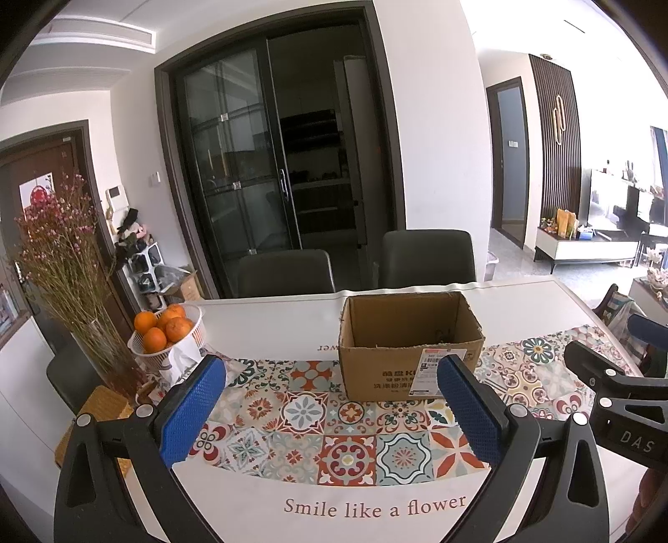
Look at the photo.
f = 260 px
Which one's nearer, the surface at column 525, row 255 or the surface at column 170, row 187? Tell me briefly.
The surface at column 170, row 187 is nearer the lens.
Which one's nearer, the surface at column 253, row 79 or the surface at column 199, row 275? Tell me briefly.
The surface at column 253, row 79 is nearer the lens.
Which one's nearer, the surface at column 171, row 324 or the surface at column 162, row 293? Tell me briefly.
The surface at column 171, row 324 is nearer the lens.
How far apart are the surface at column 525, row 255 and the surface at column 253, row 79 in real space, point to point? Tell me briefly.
The distance is about 3.22 meters.
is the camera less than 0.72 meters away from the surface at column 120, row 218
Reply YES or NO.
NO.
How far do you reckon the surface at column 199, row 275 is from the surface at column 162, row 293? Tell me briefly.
They're about 0.34 meters apart.
